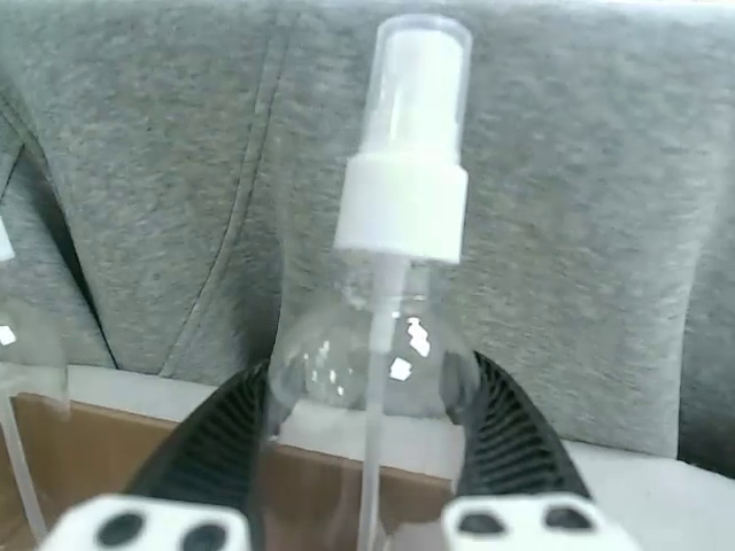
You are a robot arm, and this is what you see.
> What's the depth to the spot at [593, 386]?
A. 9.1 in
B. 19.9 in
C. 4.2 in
A. 9.1 in
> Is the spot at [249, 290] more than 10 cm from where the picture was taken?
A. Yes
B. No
A. Yes
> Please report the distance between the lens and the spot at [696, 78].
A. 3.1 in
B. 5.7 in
B. 5.7 in
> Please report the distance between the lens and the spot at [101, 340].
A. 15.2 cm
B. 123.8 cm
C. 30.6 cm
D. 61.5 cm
C. 30.6 cm
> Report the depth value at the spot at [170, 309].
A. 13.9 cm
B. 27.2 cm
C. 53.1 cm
B. 27.2 cm
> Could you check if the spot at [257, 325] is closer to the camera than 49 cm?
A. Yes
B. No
A. Yes
